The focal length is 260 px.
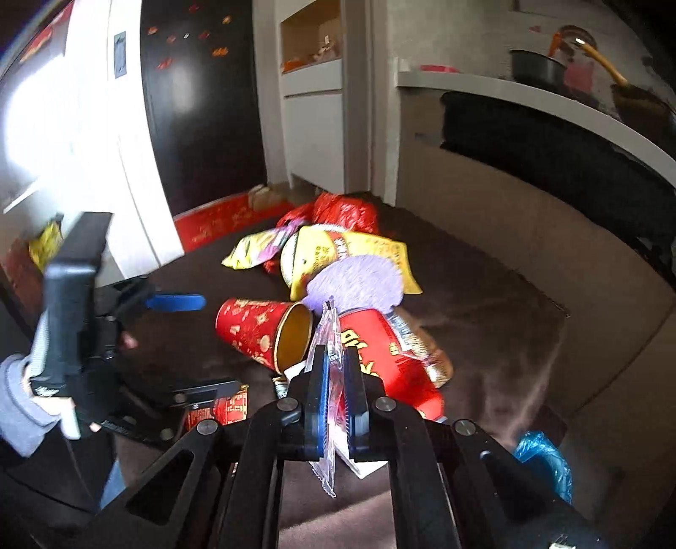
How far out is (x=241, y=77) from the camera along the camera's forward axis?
1.378 metres

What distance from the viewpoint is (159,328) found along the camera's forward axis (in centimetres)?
29.7

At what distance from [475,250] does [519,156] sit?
303mm

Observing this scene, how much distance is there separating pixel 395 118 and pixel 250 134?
1493mm

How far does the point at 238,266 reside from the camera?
1.267 feet

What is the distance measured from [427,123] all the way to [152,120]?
1829mm

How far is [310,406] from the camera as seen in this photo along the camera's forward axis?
3.00 inches

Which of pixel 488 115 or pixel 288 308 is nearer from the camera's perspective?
pixel 288 308

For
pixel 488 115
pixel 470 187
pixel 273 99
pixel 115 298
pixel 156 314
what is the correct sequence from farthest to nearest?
pixel 273 99 → pixel 470 187 → pixel 488 115 → pixel 156 314 → pixel 115 298

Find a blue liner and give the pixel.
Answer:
(544, 461)

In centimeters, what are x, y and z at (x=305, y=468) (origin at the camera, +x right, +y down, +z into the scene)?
(-2.7, 15.5, 18.1)

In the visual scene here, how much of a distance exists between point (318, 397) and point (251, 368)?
201mm

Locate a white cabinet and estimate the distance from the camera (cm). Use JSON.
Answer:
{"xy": [312, 126], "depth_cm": 139.7}

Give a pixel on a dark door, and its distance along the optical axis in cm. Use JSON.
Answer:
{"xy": [198, 105], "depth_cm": 135.7}

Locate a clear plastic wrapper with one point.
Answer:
[327,337]

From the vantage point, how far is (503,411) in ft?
0.665

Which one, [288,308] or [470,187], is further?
[470,187]

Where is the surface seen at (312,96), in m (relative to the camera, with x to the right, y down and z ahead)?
(-0.147, -1.142, 1.256)

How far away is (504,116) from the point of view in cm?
41.7

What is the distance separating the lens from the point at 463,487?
4.4cm

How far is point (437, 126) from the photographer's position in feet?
2.019
